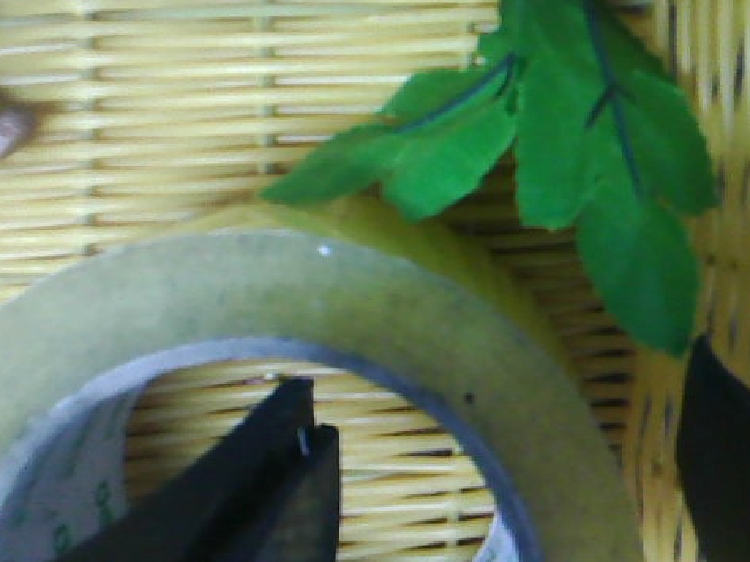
1. Depth of the tape at pixel (341, 284) from the viewer, in inches? Roughly is fine. Format: JSON
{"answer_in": 4}
2. What side-to-side motion aligns the claw with the tape at pixel (341, 284), in inches? Roughly is fine. Format: JSON Use signs: + is right.
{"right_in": -1}
3. Estimate how much forward motion is left before the fingertips come level with the yellow basket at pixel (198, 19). I need it in inches. Roughly is fine. Format: JSON
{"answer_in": 2}
4. Check whether the yellow basket lies right of the TCP. Format: JSON
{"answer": false}
5. Find how much the yellow basket is above or below the end effector axis, per the wrist camera. I need it in inches. Roughly is fine. Format: JSON Count down as positive.
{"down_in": -2}
